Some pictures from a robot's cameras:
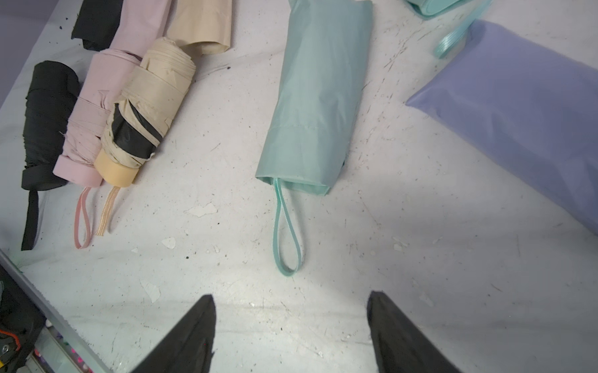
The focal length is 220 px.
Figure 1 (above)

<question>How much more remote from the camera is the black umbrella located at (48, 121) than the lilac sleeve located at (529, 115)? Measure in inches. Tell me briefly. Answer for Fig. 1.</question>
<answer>About 5.7 inches.</answer>
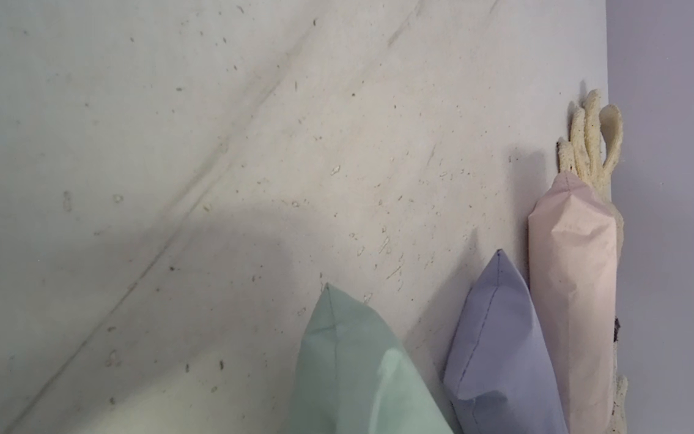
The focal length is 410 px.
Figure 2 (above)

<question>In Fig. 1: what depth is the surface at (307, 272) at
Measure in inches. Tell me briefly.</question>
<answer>7.4 inches.</answer>
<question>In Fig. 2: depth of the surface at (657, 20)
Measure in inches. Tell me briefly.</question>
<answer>I'd say 18.5 inches.</answer>
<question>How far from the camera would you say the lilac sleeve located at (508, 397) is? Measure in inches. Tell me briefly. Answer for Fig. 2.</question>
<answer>Depth: 7.4 inches.</answer>
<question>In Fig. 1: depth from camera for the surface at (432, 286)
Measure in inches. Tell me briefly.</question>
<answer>6.5 inches, roughly.</answer>
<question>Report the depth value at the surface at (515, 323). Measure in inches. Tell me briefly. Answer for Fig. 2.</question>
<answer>Roughly 8.1 inches from the viewpoint.</answer>
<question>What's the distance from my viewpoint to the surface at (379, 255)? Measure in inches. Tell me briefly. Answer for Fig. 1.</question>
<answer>7.0 inches.</answer>
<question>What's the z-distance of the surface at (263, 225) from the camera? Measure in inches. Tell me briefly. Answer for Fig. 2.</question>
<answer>Close to 5.2 inches.</answer>
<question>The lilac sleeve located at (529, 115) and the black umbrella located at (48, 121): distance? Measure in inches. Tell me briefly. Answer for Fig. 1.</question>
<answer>My estimate is 19.4 inches.</answer>
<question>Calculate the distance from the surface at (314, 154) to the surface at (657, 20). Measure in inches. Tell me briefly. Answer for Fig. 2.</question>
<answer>roughly 19.4 inches</answer>
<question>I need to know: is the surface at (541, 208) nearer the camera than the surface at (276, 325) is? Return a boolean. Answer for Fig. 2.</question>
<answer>False</answer>
